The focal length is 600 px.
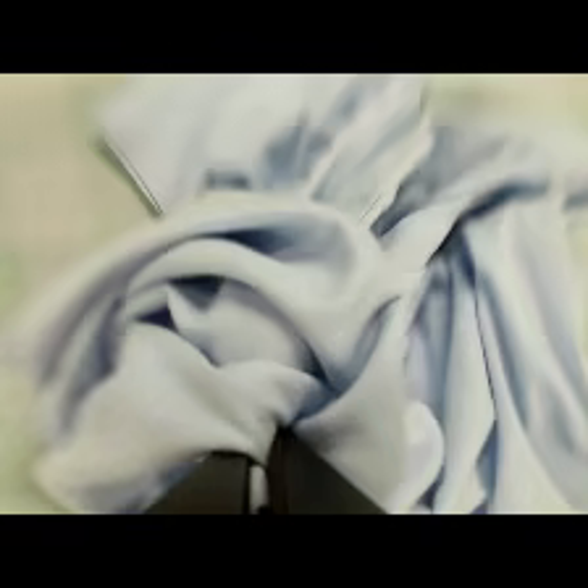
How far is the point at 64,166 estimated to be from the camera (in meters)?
0.316

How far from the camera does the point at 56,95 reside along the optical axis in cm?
32.0

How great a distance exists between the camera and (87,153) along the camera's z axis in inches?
12.45

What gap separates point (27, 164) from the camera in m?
0.311

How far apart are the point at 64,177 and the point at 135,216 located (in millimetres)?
44

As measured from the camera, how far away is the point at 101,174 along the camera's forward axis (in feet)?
1.033

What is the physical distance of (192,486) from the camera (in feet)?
0.472

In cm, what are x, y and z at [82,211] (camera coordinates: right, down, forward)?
(-9.0, -6.0, 31.4)

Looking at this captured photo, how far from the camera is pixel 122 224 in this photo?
311mm

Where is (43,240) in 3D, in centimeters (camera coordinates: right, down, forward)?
(-11.0, -4.5, 31.3)

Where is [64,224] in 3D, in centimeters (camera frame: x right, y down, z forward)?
(-9.9, -5.3, 31.3)

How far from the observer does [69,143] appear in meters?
0.317

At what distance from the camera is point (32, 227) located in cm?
31.4
